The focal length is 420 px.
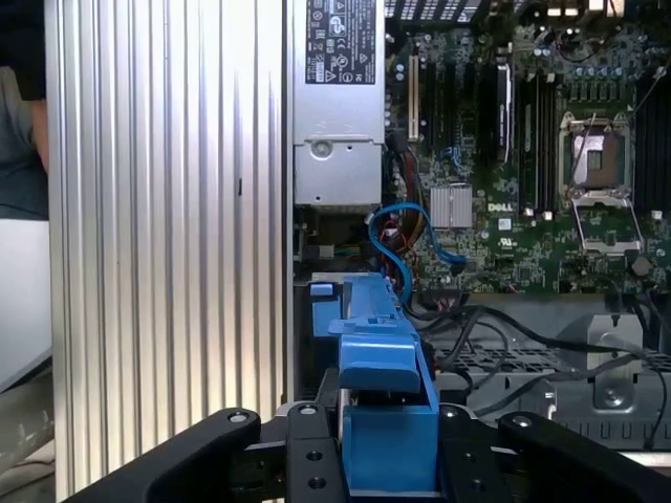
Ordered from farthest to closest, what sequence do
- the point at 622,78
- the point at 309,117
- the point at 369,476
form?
the point at 622,78
the point at 309,117
the point at 369,476

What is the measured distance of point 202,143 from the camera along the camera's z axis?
45.6cm

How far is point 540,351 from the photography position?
0.439 meters

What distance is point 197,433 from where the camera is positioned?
0.097 m

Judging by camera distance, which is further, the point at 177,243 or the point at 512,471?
the point at 177,243

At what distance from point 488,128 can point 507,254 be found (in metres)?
0.135

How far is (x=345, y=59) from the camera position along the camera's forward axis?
294mm

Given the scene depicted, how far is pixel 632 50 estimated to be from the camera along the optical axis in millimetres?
435

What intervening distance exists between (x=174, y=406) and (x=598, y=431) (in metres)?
0.425

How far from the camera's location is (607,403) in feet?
1.211

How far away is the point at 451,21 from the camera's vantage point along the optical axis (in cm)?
42.5

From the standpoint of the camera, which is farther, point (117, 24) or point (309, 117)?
point (117, 24)

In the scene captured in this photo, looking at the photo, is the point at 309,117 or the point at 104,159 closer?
the point at 309,117

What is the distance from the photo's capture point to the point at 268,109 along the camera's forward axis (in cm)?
45.7

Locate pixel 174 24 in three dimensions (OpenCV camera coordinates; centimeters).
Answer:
(-17.6, -25.5, 45.1)

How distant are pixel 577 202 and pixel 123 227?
19.22 inches

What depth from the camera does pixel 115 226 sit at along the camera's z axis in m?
0.455

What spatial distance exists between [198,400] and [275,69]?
37.7 cm

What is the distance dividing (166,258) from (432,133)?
316mm

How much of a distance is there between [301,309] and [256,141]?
0.222 meters

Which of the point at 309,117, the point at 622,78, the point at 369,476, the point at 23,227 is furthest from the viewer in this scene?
the point at 23,227

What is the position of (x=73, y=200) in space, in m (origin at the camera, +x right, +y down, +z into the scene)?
(-0.288, -0.062, 0.454)

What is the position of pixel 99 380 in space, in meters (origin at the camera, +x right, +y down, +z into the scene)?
(-0.262, 0.138, 0.457)
